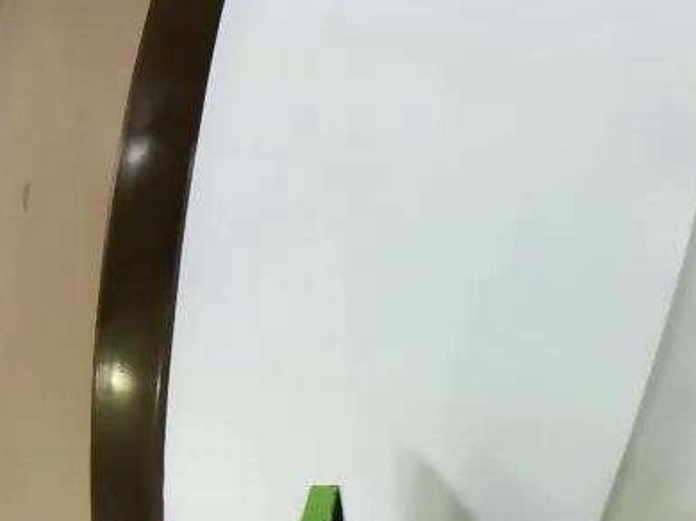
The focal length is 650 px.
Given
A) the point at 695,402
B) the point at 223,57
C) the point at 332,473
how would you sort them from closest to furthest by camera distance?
the point at 695,402 → the point at 332,473 → the point at 223,57

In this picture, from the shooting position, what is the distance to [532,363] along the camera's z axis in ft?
0.475

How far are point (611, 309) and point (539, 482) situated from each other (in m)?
0.046

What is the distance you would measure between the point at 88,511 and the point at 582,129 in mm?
363

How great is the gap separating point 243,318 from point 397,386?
7.8 centimetres

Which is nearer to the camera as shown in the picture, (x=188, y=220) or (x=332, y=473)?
(x=332, y=473)

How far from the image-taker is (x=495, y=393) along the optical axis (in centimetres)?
15.2

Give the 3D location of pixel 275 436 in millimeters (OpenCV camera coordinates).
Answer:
(-25, 59, 212)

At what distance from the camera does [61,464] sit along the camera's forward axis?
385 mm

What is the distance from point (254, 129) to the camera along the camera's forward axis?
0.752 feet

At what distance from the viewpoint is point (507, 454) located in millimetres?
149

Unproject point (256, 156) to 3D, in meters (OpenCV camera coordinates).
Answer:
(-0.033, -0.038, 0.228)

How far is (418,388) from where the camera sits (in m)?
0.168

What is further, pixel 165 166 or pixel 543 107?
pixel 165 166

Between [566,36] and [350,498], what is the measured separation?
14.3 cm

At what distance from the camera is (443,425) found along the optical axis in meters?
0.162

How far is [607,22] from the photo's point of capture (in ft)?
0.433
